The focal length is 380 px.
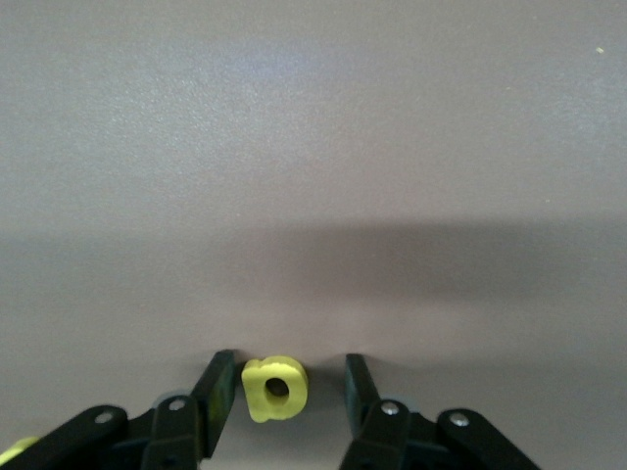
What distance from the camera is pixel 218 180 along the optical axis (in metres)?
0.148

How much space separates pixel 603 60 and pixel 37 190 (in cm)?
22.2

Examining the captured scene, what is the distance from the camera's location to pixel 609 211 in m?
0.140

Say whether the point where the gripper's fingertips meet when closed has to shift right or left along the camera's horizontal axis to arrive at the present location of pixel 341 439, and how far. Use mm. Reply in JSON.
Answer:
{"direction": "right", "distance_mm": 22}

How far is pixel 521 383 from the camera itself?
0.492 feet

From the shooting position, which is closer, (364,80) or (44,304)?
(364,80)

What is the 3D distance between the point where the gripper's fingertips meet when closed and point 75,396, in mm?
95

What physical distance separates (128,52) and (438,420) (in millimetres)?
167

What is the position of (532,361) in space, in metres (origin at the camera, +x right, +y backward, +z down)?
(0.086, -0.149, 0.050)

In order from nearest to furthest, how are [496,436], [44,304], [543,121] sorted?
[496,436]
[543,121]
[44,304]

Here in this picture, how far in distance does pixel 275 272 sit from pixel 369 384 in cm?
5.5

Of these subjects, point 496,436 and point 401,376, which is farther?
point 401,376

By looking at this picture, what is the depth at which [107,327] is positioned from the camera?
0.524 ft

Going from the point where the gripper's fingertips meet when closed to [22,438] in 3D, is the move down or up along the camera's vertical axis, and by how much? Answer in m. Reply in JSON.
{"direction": "down", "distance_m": 0.031}

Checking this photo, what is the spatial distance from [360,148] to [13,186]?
14.2cm

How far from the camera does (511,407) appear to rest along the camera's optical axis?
0.152 meters

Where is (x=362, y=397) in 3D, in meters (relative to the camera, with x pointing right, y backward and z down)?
(0.015, -0.122, 0.052)

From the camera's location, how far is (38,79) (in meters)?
0.148

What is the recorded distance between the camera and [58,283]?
0.521 ft

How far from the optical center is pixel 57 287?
159 mm

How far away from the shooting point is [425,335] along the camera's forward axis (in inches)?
5.92

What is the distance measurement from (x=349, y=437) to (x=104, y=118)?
16.4cm

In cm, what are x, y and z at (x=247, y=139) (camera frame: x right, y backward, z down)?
(-2.6, -14.5, -3.7)

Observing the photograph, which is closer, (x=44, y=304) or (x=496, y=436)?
(x=496, y=436)

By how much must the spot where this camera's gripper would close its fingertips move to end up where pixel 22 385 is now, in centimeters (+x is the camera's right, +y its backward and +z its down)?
(-11.9, -0.2, 0.6)

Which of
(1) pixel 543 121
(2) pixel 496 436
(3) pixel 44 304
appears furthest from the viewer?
(3) pixel 44 304

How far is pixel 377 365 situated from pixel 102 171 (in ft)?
0.445
